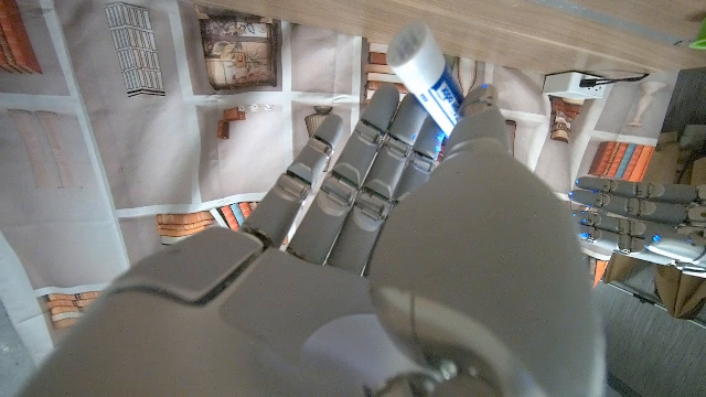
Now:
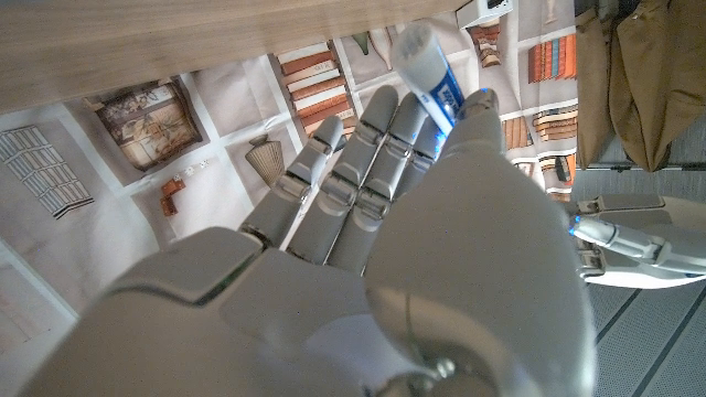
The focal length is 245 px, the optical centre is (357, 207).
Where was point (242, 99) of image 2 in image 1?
[324, 66]
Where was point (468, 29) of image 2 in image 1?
[550, 97]
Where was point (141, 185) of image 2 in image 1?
[208, 101]
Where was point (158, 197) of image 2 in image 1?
[217, 118]
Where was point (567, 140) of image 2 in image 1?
[605, 244]
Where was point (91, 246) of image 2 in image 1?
[145, 133]
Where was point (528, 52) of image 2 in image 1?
[600, 144]
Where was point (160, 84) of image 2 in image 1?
[262, 21]
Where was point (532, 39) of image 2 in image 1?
[608, 133]
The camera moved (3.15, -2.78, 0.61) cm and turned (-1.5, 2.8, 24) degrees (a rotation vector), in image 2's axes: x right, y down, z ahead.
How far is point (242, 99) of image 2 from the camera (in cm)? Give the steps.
In image 1: (324, 66)
Lens distortion: small, but non-square pixels can throw off triangulation
Depth by eye ≈ 49.3 cm
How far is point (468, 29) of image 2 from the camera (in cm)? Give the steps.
In image 1: (550, 97)
Lens distortion: small, but non-square pixels can throw off triangulation
Depth by eye ≈ 70.4 cm
